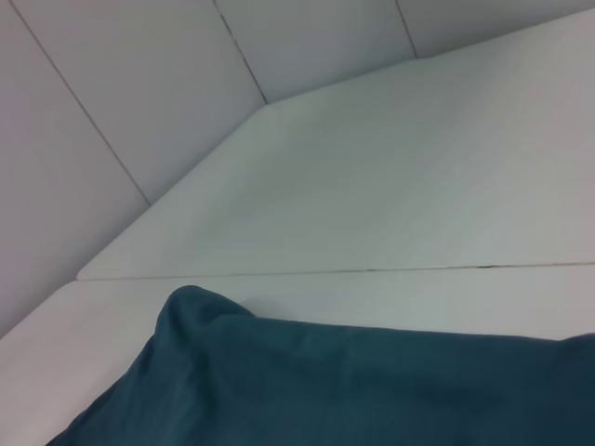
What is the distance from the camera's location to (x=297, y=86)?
119.0 cm

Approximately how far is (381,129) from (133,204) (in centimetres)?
49.7

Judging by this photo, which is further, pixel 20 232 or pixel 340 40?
pixel 340 40

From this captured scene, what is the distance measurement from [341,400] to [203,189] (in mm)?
654

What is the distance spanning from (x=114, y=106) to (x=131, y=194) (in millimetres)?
160

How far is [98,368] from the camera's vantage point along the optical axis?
0.616 meters

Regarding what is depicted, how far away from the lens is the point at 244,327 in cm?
46.6

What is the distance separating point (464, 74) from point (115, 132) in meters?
0.605

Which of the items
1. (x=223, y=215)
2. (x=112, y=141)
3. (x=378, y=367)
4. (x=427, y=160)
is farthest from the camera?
(x=112, y=141)

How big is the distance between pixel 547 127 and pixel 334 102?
497 millimetres

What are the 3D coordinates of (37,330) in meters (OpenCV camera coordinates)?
(-0.371, 0.147, 0.797)

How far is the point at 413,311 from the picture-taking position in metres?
0.443

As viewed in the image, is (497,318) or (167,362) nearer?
(497,318)

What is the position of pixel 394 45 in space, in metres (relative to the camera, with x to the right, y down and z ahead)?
(0.163, -0.320, 1.008)

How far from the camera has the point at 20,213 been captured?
89.0cm

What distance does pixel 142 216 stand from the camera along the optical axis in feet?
3.319

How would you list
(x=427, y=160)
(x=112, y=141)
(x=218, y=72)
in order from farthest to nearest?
(x=218, y=72) → (x=112, y=141) → (x=427, y=160)

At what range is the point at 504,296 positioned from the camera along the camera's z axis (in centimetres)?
41.0

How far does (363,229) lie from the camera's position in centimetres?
58.9

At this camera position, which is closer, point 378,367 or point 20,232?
point 378,367

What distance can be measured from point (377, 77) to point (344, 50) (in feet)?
0.329

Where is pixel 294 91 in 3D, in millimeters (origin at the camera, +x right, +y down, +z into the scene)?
(-18, -286, 1202)

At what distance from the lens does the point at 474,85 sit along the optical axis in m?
0.771
